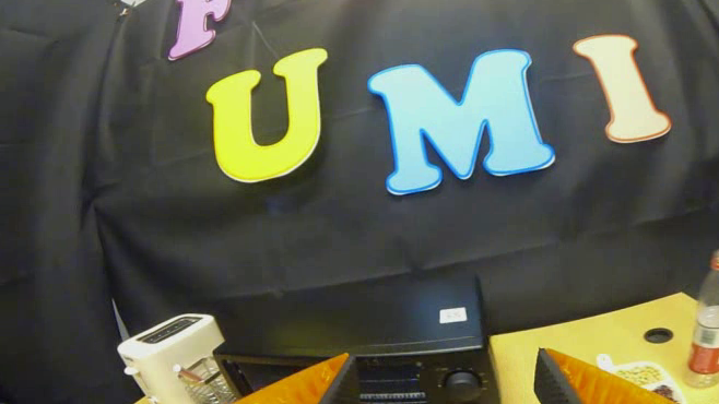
I want to know how far the spot at pixel [508, 115] is from the camera.
Answer: 61.2 cm.
Depth-wise, which is further back, the spot at pixel [609, 387] or the spot at pixel [598, 26]?
Answer: The spot at pixel [598, 26].
Not the pixel distance, the real one: how far is the spot at pixel [425, 139] from the spot at pixel [504, 58]?
Answer: 25.8 cm.
How much distance separates the camera from the spot at pixel [318, 30]?
Answer: 73.7 cm.
What's the distance from my viewpoint to the spot at pixel [504, 58]?
Answer: 61.7 cm.
